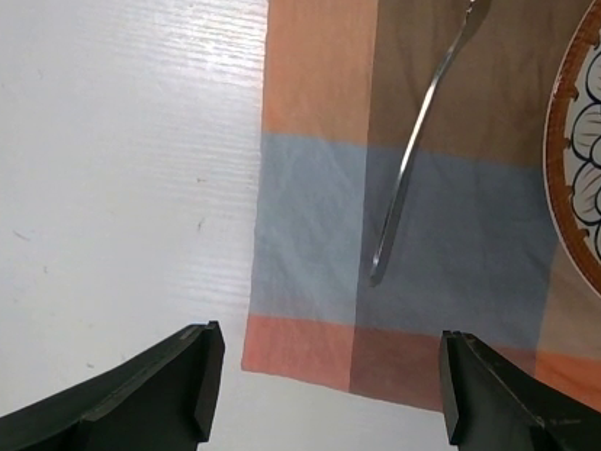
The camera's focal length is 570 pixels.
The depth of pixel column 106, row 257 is 35.1 centimetres.
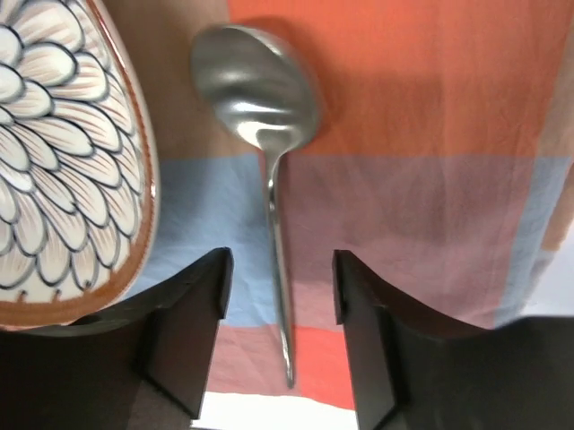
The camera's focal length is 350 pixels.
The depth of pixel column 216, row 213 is 16.0 centimetres.
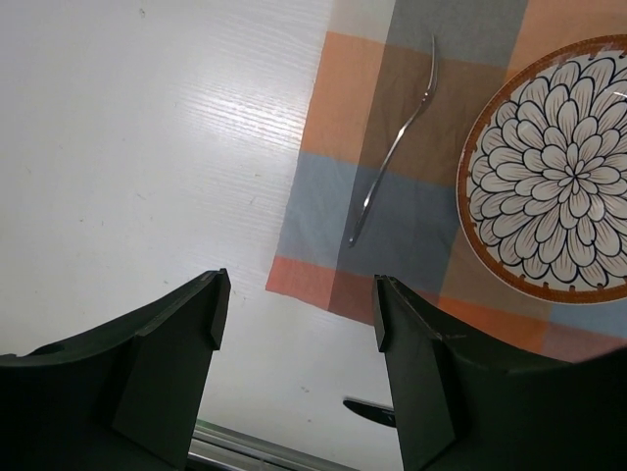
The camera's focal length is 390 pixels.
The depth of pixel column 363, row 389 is 41.0 centimetres.
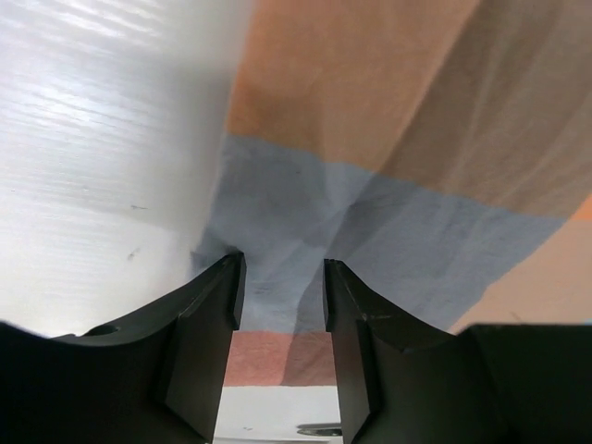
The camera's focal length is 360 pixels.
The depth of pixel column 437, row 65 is 11.0 centimetres.
